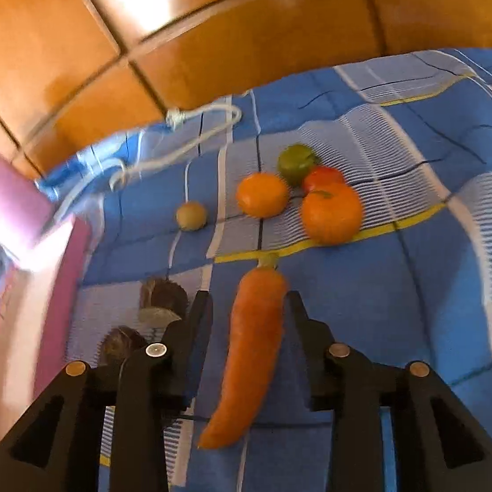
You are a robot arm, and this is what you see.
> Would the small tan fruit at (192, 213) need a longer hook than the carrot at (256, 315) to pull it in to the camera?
yes
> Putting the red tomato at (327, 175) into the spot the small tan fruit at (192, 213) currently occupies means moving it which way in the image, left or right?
left
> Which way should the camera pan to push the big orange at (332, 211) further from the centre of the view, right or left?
left
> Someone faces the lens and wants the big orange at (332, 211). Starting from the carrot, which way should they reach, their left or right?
left
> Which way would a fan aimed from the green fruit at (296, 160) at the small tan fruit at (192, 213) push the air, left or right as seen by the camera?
left
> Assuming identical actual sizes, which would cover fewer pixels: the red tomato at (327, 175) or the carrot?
the red tomato
